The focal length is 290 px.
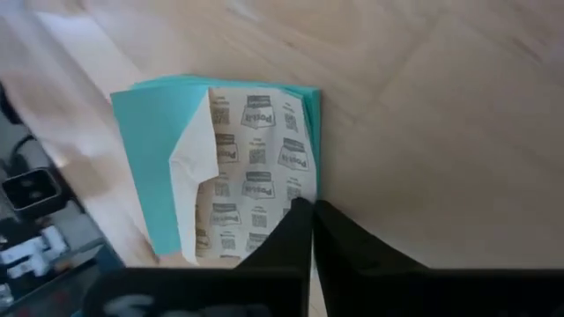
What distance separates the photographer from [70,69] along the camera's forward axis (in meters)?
0.161

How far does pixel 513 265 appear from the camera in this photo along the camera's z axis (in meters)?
0.067

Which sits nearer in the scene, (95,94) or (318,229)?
(318,229)

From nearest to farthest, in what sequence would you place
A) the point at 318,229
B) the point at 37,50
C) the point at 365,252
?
the point at 365,252 → the point at 318,229 → the point at 37,50

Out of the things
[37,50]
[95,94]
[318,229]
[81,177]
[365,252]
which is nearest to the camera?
[365,252]

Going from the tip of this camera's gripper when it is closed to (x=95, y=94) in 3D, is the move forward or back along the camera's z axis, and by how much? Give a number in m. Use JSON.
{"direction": "forward", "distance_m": 0.046}

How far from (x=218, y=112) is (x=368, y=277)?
0.239 ft

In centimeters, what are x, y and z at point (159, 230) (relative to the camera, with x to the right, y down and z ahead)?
(-5.5, 3.1, 12.8)

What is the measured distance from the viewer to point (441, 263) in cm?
7.7

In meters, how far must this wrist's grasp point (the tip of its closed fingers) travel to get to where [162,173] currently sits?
0.062

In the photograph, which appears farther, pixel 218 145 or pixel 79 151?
pixel 79 151

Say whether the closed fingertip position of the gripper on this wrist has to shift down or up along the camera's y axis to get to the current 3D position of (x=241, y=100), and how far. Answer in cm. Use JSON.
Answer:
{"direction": "up", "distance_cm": 3.9}

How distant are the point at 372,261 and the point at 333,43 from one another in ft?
0.177

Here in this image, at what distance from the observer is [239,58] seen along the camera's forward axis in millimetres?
93

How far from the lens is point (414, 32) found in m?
0.063

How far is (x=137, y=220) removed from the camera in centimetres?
17.8

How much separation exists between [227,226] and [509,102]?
10.0 centimetres

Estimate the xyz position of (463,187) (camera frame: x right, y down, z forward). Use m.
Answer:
(0.043, 0.007, 0.068)

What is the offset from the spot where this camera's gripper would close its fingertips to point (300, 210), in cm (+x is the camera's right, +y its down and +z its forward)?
(-0.5, -0.2, -1.7)

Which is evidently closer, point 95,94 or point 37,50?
point 95,94

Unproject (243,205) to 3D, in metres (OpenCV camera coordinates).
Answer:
(-0.016, 0.018, 0.113)

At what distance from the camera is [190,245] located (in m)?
0.122

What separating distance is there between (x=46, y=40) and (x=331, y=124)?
0.186 meters

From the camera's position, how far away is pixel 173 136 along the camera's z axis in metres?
0.111

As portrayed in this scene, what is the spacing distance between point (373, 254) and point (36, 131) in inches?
11.10

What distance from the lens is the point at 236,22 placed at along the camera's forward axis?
8.9 centimetres

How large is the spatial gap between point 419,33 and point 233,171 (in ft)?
0.245
